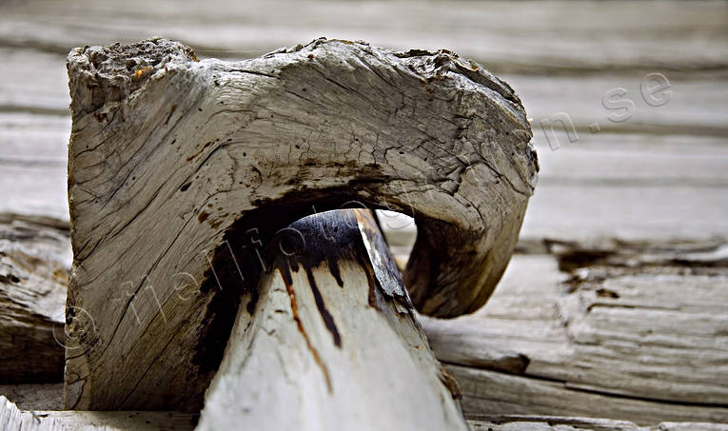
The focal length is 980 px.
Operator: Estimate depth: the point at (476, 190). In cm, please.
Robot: 60.8 centimeters.
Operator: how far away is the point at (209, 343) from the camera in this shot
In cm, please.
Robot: 62.1 centimeters.
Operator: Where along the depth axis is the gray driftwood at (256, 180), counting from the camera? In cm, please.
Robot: 57.8 centimeters.
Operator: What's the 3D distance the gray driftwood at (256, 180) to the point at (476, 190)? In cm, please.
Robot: 13.6 centimeters.
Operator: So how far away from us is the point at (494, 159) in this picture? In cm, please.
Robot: 60.5 centimeters.
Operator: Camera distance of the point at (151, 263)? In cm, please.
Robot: 58.8 centimeters.
